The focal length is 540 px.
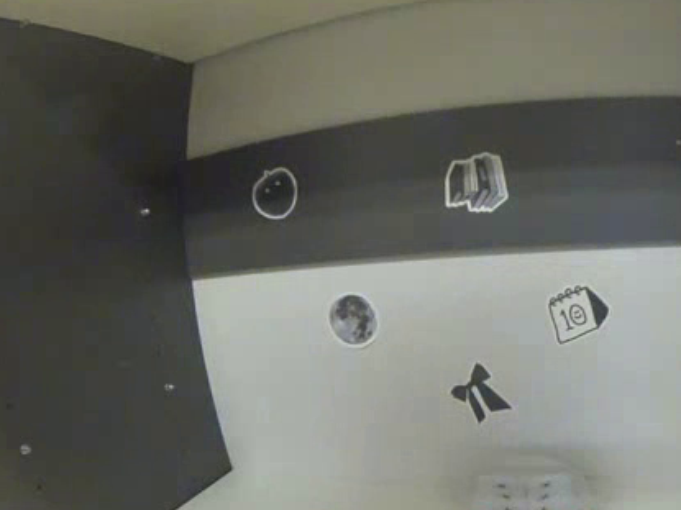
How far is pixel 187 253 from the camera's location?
0.474 m

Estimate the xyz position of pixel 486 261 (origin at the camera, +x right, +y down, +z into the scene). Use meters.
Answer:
(0.102, 0.005, 0.357)

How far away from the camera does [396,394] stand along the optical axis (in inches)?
15.31

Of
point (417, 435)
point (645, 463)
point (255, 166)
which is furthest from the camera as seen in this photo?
point (255, 166)

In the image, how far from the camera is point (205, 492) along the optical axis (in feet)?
1.368

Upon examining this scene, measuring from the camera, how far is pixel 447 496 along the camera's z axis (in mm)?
357

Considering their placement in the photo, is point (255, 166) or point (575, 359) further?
point (255, 166)

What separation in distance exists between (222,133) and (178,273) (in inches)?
5.52

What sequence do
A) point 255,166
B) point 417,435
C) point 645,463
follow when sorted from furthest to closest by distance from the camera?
point 255,166 → point 417,435 → point 645,463

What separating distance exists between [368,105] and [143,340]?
0.269m

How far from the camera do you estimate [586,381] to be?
0.325 m

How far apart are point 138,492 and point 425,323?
0.275m

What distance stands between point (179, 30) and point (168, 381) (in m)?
0.326

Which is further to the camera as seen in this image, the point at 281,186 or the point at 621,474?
the point at 281,186

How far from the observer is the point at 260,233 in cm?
44.0

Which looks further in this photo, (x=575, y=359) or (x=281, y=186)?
(x=281, y=186)

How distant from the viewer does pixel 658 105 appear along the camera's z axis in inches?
11.95

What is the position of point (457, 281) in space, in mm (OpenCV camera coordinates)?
(83, 21, 366)

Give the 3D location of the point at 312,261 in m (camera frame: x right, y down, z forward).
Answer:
(-0.022, 0.005, 0.417)

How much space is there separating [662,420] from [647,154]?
219 mm

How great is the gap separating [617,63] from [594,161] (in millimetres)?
89

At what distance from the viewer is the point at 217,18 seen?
0.388 metres

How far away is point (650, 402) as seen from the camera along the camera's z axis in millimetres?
304
